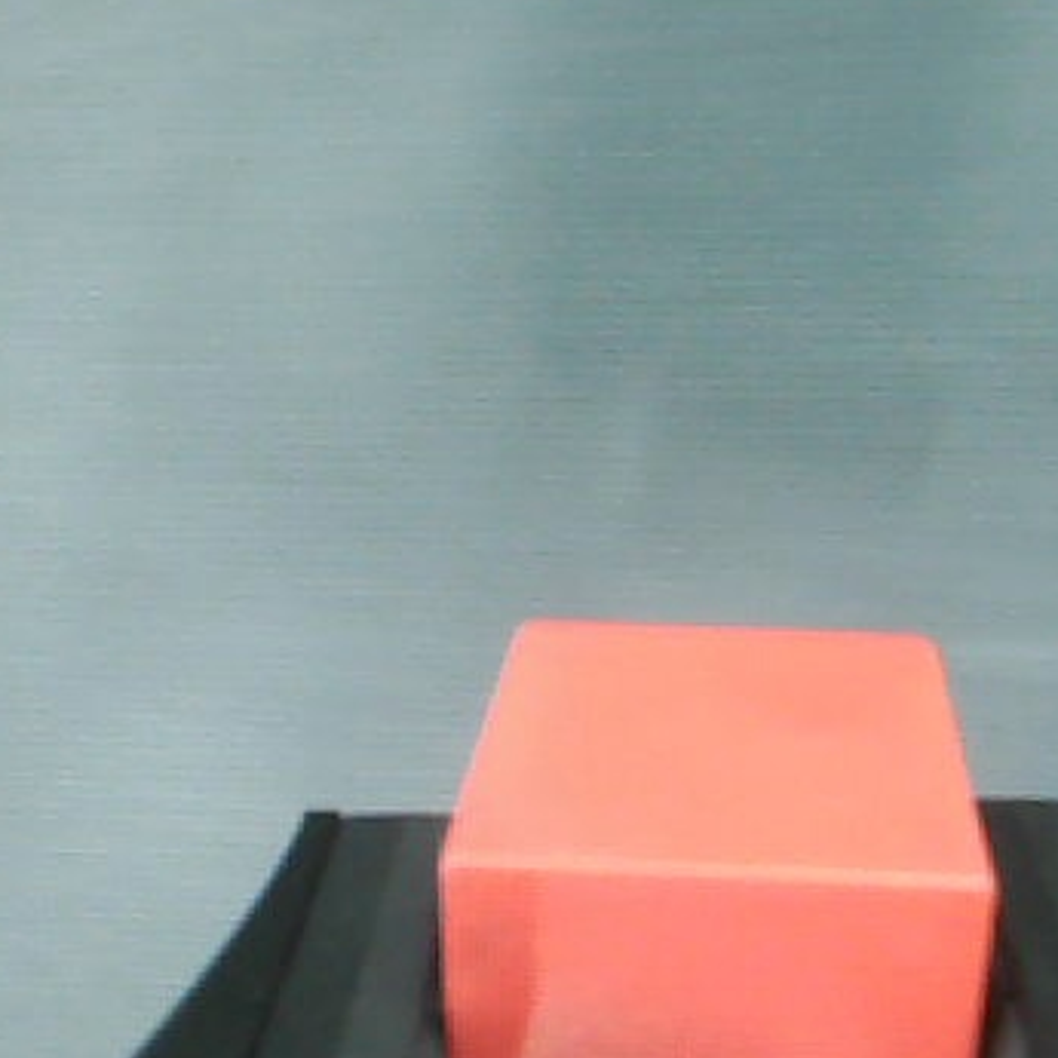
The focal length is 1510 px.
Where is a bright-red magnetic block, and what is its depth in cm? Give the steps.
Pixel: (719, 887)
Edges: (446, 945), (985, 965)
Apparent span = √((985 - 446)² + (965 - 945)²) = 539 px
True span ≈ 3.5 cm
Distance from the camera = focal length × true span / apparent span = 1510 × 3.5 / 539 = 9.8 cm
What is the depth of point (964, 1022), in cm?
9.8
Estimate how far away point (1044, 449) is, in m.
0.197
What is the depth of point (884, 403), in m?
0.197
